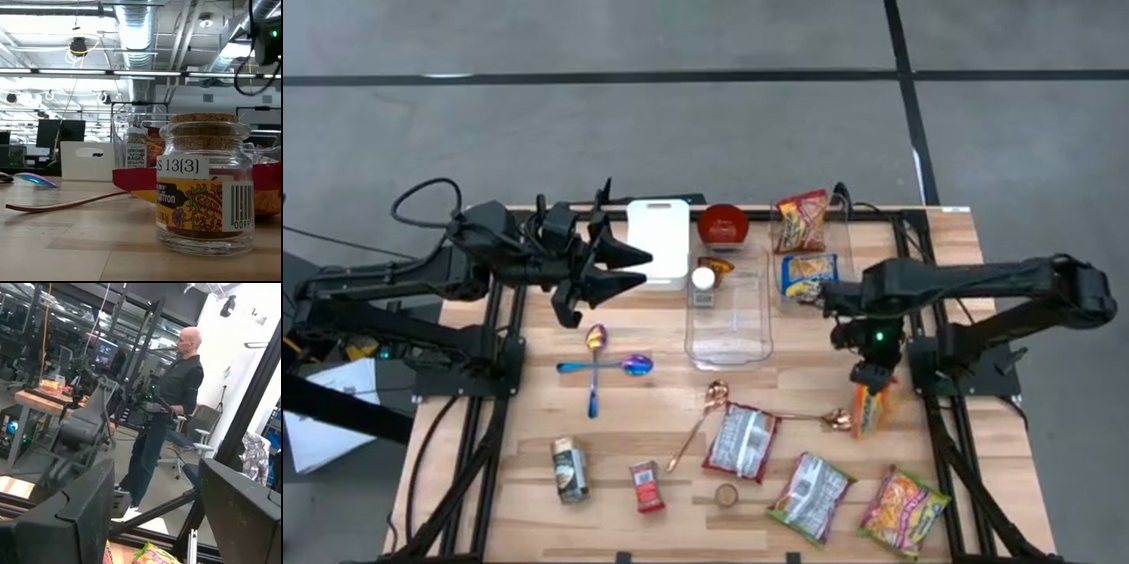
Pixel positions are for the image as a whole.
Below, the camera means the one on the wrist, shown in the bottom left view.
### Does the surface at (x=245, y=352) appear closer to the camera than the surface at (x=219, y=454) in this picture?
Nope

### Camera distance of the surface at (x=23, y=483) (cm)? Round it.
82 cm

### Depth-wise, which is further back, the surface at (x=26, y=368) or the surface at (x=130, y=532)?
The surface at (x=26, y=368)

### Any idea how far the surface at (x=130, y=532) is from the surface at (x=255, y=380) (cm)? Round it.
56 cm

### Between the surface at (x=156, y=525) and the surface at (x=255, y=380), which is further from where the shot was taken?
The surface at (x=156, y=525)

### Based on this photo, what's the distance between the surface at (x=156, y=525) and the surface at (x=245, y=352) (cm)? Round it.
381 cm

